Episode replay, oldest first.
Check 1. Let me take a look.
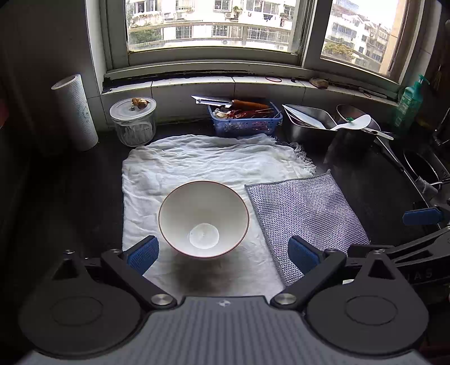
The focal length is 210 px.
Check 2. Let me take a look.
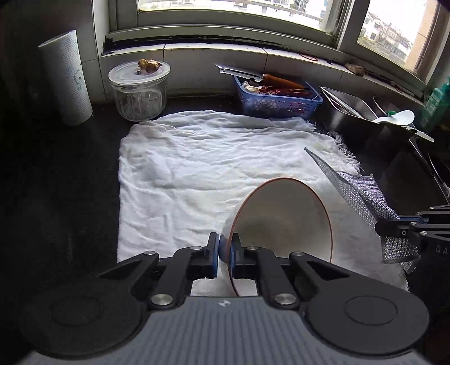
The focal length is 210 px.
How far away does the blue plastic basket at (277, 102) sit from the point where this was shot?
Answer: ~12.8 in.
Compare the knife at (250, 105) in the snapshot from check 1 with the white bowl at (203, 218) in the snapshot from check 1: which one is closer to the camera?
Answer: The white bowl.
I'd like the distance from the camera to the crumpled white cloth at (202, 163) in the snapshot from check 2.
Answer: ~10.8 in.
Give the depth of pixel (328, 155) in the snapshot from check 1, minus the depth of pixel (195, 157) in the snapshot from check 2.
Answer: 6.7 in.
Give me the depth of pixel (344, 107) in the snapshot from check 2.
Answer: ~13.0 in.
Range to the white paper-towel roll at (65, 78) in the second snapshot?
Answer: ~9.3 in.
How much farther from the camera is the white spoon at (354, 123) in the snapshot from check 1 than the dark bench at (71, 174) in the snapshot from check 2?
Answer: 7.1 in.
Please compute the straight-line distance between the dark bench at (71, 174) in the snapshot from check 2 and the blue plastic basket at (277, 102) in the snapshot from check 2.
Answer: ~13.4 in.
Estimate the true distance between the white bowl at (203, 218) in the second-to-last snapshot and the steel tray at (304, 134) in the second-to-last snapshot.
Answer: ~11.7 in.
